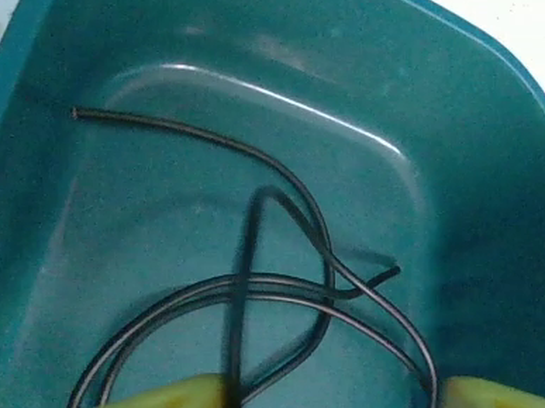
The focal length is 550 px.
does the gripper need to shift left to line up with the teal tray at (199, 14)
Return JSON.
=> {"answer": true}
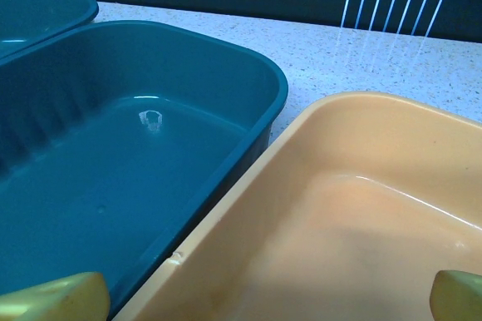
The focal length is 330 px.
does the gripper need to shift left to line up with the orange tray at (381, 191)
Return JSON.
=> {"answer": false}
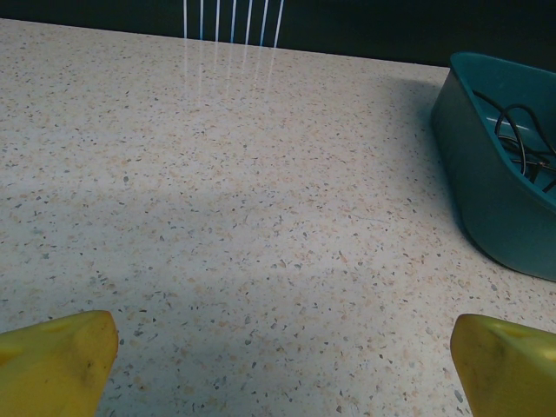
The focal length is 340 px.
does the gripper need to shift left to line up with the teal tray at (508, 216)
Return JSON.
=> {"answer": false}
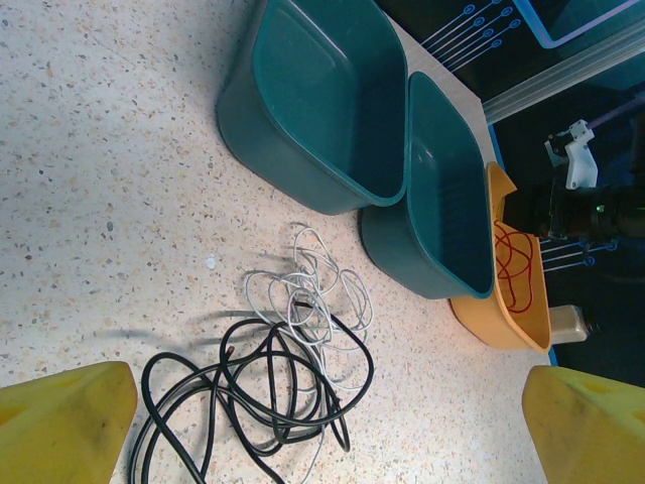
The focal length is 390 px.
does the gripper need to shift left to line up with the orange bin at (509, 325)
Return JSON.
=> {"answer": false}
